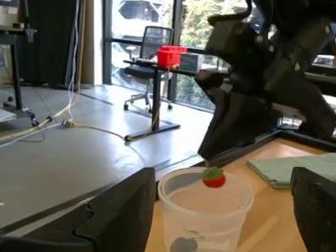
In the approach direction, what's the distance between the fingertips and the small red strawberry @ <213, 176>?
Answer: 23.1 cm
